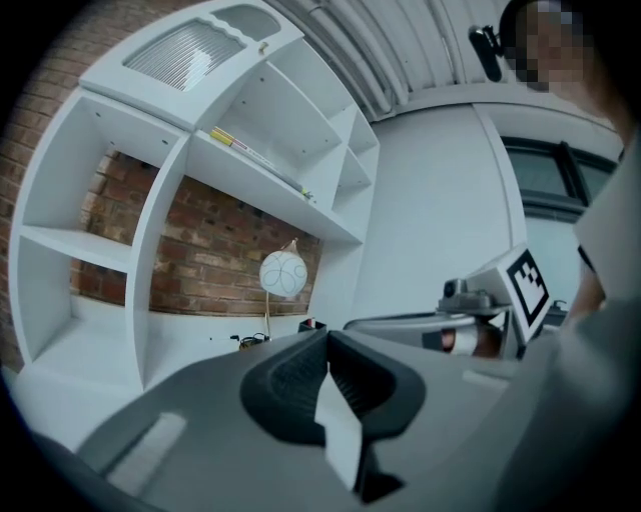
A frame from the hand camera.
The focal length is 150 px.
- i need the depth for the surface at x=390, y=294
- approximately 84.3 centimeters
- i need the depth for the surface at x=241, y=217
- approximately 54.5 centimeters
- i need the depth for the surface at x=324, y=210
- approximately 46.7 centimeters
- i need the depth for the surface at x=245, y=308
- approximately 59.0 centimeters
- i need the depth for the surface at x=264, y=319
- approximately 58.9 centimeters
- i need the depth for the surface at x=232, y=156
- approximately 24.6 centimeters
